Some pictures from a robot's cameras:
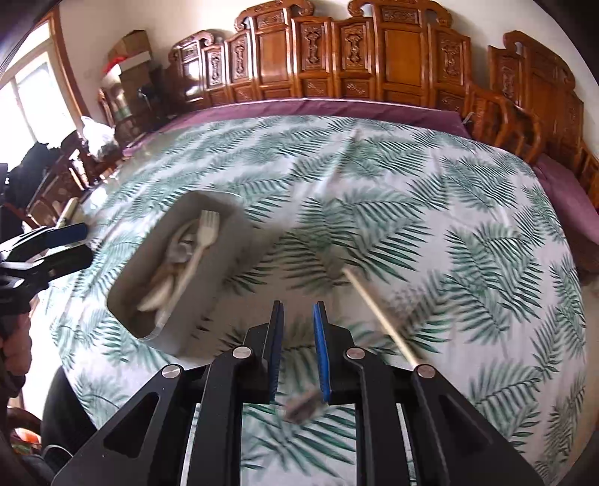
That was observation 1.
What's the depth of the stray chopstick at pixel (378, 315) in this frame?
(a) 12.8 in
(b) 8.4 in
(b)
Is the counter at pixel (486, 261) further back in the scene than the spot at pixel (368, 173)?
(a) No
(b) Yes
(a)
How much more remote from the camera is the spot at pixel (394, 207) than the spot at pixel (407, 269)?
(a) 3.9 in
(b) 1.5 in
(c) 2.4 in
(c)
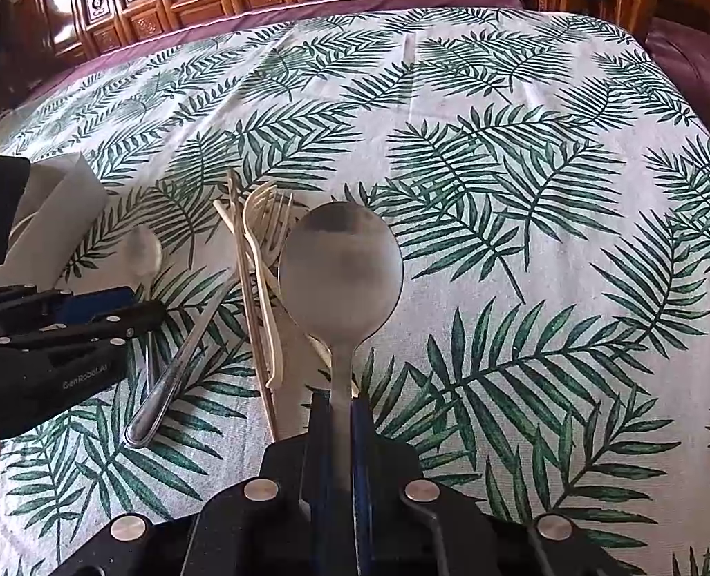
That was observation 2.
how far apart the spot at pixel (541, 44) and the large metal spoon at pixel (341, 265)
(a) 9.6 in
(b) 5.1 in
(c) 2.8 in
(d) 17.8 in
(d)
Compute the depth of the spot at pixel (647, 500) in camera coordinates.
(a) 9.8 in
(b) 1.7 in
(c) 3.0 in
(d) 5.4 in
(d)
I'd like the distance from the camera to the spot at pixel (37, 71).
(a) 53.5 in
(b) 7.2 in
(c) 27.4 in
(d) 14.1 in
(a)
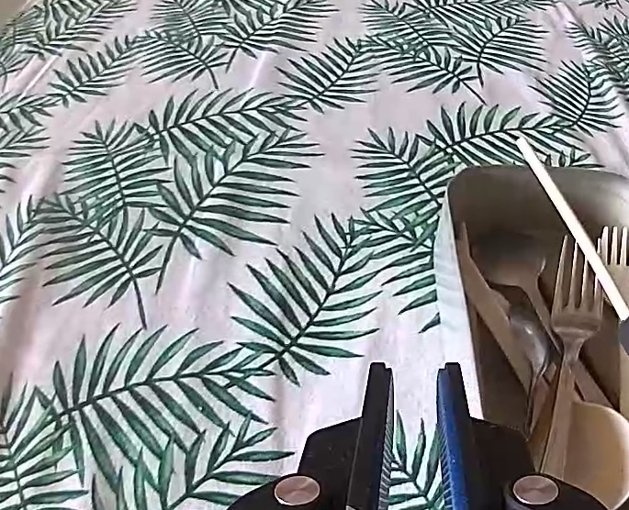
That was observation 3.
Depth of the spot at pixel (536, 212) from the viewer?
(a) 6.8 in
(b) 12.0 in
(b)
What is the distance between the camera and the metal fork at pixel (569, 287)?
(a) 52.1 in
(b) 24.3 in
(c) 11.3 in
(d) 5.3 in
(c)
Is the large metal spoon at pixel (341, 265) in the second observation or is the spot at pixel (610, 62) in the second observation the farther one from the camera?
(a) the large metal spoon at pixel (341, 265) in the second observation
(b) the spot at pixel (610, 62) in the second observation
(b)
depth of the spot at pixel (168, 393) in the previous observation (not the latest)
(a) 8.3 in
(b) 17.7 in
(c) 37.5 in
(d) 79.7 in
(a)
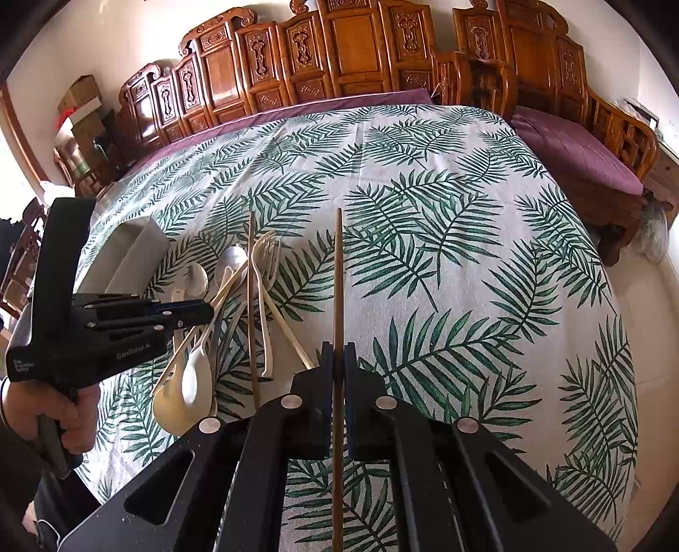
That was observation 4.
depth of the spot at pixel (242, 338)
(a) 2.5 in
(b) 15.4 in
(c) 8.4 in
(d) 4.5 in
(c)
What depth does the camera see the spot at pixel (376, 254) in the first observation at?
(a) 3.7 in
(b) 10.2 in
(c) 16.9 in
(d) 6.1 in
(b)
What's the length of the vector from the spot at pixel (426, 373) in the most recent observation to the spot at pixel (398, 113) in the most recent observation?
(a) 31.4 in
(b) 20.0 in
(b)
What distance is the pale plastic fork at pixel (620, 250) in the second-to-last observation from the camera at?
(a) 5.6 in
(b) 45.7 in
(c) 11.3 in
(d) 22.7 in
(c)
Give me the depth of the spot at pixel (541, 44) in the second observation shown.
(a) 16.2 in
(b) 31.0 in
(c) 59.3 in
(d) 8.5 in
(a)
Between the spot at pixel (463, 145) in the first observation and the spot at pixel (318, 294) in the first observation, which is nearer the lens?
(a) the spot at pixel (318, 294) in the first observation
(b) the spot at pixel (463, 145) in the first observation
(a)
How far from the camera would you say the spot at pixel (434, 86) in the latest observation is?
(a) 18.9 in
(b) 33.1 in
(b)
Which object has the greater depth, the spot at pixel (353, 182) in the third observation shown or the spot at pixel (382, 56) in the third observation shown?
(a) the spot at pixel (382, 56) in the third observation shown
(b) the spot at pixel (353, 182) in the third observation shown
(a)
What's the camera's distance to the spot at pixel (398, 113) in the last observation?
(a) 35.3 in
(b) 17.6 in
(b)
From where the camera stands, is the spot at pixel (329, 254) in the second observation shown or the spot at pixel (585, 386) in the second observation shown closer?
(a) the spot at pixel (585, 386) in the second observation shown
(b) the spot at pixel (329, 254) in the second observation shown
(b)
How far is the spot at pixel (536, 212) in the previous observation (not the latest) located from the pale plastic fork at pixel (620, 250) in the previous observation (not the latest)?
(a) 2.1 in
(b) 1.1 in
(a)
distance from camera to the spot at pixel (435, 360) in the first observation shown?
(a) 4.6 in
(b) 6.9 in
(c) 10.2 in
(b)
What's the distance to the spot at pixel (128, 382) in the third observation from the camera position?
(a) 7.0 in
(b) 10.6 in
(b)
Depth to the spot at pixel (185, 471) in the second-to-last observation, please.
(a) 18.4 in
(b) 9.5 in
(b)
